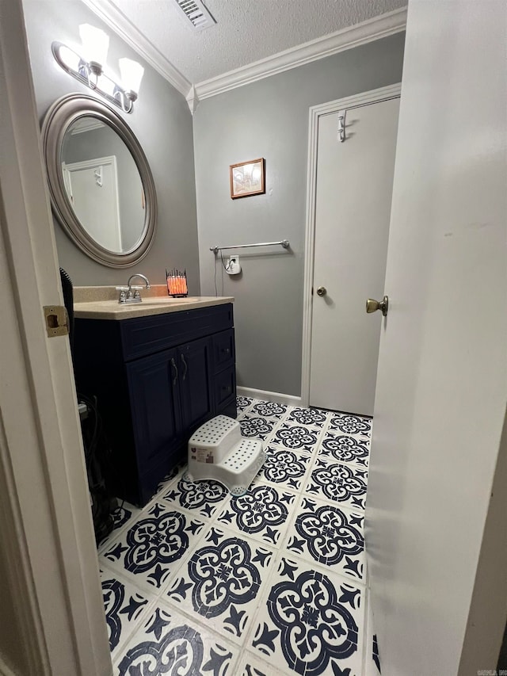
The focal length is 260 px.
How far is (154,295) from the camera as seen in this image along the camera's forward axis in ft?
5.90

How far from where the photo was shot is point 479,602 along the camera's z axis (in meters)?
0.24

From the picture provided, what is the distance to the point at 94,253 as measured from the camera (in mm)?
1388

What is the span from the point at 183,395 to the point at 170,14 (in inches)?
77.4

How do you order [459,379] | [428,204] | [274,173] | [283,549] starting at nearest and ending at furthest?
[459,379] → [428,204] → [283,549] → [274,173]

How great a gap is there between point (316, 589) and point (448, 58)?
128 centimetres

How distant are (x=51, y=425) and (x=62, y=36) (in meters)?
1.74

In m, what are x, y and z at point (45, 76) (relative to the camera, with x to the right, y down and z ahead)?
(-0.90, -1.13, 1.13)

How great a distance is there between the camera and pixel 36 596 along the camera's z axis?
47 cm

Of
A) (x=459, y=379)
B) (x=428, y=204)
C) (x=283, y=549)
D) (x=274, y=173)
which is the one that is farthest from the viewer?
(x=274, y=173)

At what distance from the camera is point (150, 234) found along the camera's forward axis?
1711mm

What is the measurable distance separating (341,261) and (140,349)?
4.45 feet

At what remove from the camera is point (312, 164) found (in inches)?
66.7

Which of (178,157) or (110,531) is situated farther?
(178,157)

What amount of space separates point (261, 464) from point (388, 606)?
2.86 feet

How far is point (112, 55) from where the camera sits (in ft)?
4.60

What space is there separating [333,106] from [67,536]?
7.43 ft

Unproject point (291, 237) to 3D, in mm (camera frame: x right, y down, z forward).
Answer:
(266, -710, 1842)

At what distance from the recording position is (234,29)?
145 centimetres

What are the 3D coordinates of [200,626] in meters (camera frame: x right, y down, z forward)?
(-0.15, 0.82, 0.74)

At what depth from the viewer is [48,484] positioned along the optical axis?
46cm

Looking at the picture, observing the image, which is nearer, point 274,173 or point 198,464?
point 198,464

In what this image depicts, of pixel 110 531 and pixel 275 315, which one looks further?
pixel 275 315
